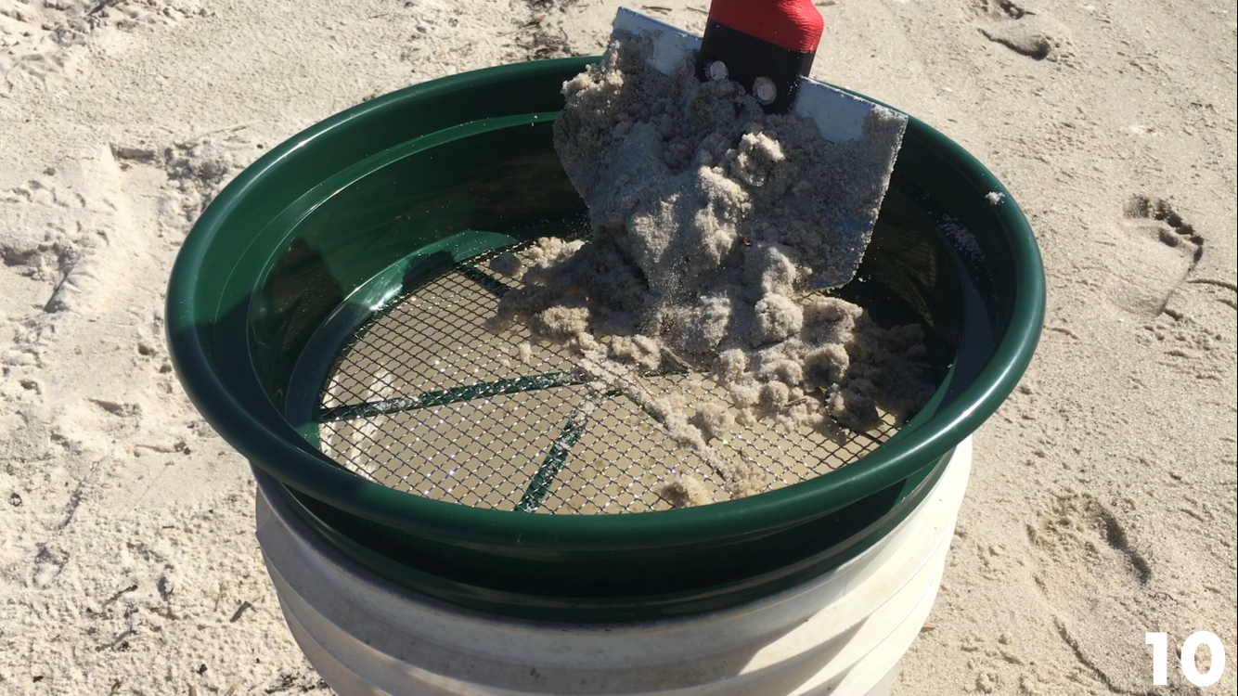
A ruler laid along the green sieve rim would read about 30.6 centimetres.
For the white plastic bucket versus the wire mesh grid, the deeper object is the wire mesh grid.
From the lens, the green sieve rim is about 49.8 centimetres away.
